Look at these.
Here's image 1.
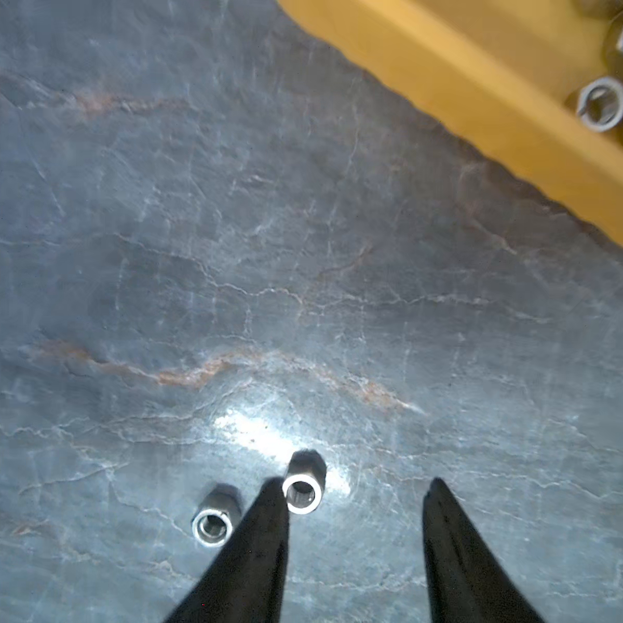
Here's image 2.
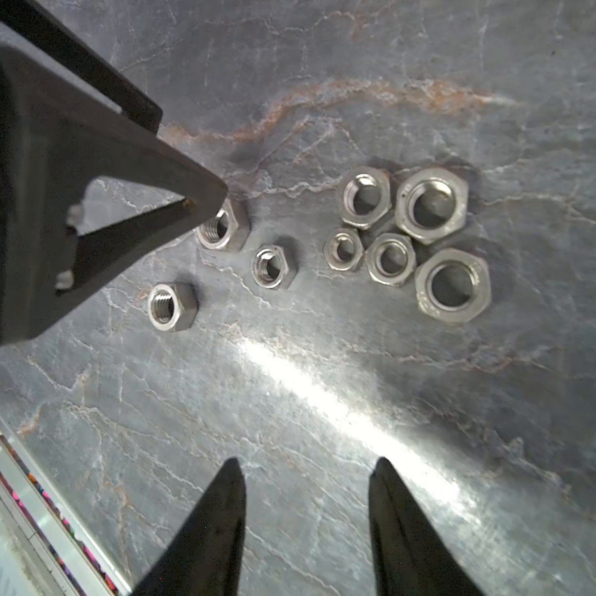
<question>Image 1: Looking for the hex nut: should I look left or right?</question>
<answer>right</answer>
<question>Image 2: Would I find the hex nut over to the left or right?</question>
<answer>left</answer>
